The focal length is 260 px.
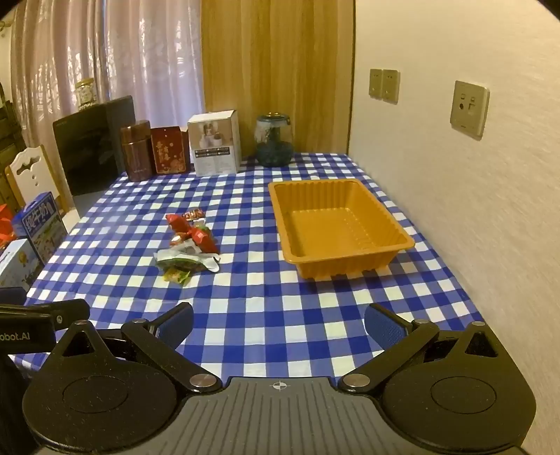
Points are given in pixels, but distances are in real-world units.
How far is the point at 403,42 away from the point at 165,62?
149.0 centimetres

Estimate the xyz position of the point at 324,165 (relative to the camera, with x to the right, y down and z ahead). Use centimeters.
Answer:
(15.1, -25.4, 82.8)

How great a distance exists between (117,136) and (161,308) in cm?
89.3

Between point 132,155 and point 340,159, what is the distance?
2.337 ft

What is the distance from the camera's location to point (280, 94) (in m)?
0.781

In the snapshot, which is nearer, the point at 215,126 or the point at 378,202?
the point at 378,202

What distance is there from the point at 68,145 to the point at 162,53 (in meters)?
0.917

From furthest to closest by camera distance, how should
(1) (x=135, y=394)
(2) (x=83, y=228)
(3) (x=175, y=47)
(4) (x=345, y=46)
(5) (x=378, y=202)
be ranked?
(3) (x=175, y=47) > (4) (x=345, y=46) > (2) (x=83, y=228) > (5) (x=378, y=202) > (1) (x=135, y=394)

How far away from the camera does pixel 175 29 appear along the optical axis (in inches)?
44.74

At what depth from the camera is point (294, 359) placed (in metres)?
0.306

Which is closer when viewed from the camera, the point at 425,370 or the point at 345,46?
the point at 425,370

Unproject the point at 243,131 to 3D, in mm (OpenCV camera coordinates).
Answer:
(-122, -385, 846)

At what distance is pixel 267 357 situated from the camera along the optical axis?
31.0 centimetres

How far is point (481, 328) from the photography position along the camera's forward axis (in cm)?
6.7

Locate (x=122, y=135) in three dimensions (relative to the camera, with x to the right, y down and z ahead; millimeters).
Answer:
(-509, -348, 690)

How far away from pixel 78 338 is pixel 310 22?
3.126 feet

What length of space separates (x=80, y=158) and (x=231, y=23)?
82.5 cm

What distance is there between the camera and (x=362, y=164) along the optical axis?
81.8cm

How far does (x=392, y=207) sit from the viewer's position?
0.606 m

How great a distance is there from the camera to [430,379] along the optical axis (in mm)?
51

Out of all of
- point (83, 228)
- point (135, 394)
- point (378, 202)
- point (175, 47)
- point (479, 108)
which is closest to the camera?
point (135, 394)

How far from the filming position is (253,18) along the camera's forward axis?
23.79 inches

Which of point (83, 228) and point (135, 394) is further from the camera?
point (83, 228)
